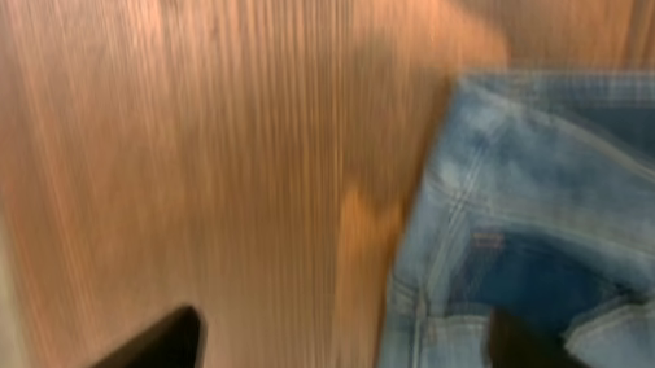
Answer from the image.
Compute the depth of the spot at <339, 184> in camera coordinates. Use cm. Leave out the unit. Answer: 17.0
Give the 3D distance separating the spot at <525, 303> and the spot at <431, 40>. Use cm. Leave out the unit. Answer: 11.4
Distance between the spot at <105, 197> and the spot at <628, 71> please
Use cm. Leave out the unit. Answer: 21.1
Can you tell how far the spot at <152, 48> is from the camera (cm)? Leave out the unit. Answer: 15.7
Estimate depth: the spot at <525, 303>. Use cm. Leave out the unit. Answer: 17.3
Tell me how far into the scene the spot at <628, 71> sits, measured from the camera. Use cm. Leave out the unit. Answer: 14.9
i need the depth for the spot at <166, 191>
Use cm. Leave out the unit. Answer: 17.5
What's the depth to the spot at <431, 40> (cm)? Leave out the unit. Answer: 15.0
